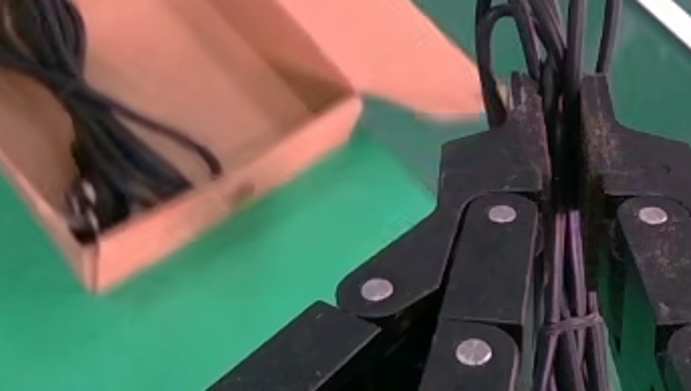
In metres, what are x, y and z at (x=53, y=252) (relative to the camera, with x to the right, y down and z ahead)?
(-0.151, 0.028, 0.507)

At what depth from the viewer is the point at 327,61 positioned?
0.558 metres

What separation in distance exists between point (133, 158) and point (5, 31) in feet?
0.372

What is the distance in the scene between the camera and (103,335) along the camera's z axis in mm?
491

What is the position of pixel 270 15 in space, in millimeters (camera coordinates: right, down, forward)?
(-46, -117, 574)

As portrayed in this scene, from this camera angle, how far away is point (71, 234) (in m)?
0.490

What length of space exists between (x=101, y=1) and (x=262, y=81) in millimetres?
115

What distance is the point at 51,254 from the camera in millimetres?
505

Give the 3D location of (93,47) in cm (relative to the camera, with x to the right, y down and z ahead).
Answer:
(-15.4, -9.4, 57.4)

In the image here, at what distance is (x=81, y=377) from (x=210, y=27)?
241mm

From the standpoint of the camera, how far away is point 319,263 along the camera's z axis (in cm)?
54.5

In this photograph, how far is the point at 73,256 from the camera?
0.498 metres

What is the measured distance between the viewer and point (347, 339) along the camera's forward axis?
0.097m

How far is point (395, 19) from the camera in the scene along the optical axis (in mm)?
702

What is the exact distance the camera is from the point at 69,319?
49.1cm
